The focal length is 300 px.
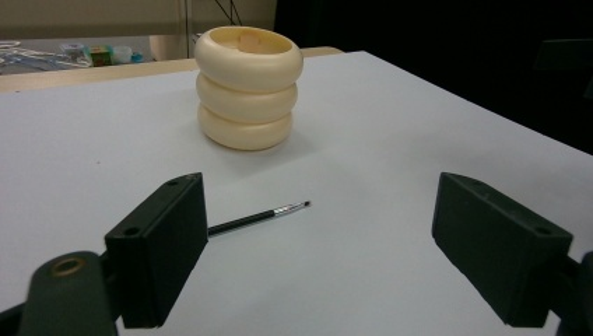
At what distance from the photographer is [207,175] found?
27.5 cm

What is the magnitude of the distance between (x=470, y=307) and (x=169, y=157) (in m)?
0.276

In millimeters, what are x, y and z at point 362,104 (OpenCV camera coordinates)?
(100, -96, 456)

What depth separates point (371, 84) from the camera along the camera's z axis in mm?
523

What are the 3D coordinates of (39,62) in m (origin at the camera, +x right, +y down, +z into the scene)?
(-1.422, -0.587, 1.669)

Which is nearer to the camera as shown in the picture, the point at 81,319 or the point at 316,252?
the point at 81,319

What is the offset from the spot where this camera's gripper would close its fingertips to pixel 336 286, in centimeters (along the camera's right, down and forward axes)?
(1.8, 7.5, 9.8)

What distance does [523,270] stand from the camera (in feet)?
0.220

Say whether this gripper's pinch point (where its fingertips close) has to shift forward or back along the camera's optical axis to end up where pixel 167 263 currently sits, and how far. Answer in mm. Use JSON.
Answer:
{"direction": "back", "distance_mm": 42}

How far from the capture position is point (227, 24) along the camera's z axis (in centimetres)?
170.4

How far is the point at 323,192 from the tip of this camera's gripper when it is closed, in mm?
174

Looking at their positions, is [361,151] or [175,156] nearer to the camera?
[175,156]

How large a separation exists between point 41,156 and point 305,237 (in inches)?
9.10

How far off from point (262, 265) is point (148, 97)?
26.9cm

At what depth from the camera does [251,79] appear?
0.260 m

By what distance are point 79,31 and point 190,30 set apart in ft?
1.657

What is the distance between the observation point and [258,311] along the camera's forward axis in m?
0.187

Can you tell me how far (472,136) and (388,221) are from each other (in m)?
0.250

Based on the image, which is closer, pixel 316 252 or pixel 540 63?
pixel 316 252

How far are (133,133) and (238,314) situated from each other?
21.5cm

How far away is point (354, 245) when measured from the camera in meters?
0.242

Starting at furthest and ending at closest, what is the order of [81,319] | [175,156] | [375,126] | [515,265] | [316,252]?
1. [375,126]
2. [175,156]
3. [316,252]
4. [515,265]
5. [81,319]

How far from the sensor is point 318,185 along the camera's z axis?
292 millimetres

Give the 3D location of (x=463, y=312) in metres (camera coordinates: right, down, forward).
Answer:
(0.118, 0.102, 0.213)

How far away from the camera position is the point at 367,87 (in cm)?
51.2

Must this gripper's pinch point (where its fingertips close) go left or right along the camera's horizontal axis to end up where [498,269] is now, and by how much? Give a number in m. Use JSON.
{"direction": "right", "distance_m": 0.039}

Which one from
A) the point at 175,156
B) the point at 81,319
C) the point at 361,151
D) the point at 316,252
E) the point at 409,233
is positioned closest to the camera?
the point at 81,319
